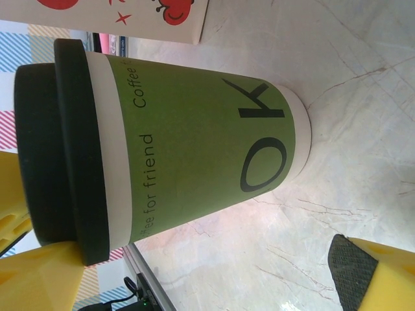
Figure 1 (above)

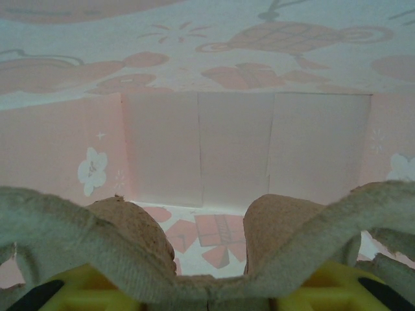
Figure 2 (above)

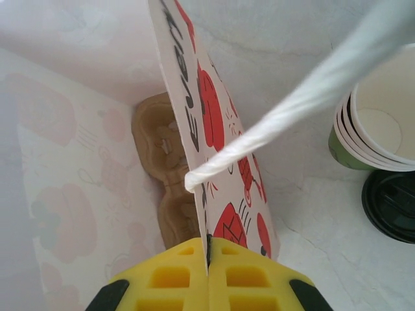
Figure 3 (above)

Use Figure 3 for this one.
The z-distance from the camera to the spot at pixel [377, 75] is 0.210 meters.
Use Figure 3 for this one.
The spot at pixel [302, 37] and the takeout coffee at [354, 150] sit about 0.217 meters from each other.
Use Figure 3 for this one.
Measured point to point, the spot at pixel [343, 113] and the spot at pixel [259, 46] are 0.213 meters apart.
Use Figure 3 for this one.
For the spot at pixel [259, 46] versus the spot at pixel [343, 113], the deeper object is the spot at pixel [259, 46].
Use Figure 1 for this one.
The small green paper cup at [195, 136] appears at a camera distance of 0.090 meters.
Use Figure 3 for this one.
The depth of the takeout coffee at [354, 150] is 0.219 meters.
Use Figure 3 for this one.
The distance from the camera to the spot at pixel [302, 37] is 0.360 meters.
